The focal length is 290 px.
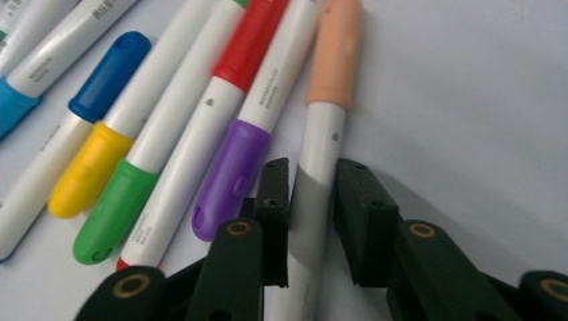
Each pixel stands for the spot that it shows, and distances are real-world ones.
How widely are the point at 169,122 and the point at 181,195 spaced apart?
0.104 ft

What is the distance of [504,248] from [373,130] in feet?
0.192

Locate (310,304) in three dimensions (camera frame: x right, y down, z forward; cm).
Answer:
(0.9, 5.0, 10.0)

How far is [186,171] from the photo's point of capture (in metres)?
0.115

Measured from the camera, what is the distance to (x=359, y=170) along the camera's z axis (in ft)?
0.273

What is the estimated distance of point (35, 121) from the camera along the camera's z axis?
0.158m

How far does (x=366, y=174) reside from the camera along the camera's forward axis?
0.268ft

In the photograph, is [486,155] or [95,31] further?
[95,31]

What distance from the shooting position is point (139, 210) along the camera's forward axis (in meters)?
0.127

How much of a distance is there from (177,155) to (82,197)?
0.165 feet

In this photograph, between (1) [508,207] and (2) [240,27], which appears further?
(2) [240,27]

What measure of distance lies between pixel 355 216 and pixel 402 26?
0.276ft

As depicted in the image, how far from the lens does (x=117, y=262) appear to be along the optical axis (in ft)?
0.427

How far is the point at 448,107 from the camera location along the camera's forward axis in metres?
0.107

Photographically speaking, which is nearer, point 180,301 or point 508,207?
point 180,301

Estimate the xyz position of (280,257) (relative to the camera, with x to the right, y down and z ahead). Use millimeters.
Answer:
(-1, 25, 74)

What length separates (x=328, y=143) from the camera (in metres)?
0.106

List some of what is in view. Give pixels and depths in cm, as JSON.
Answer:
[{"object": "peach-capped marker", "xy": [323, 126], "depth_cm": 10.8}]
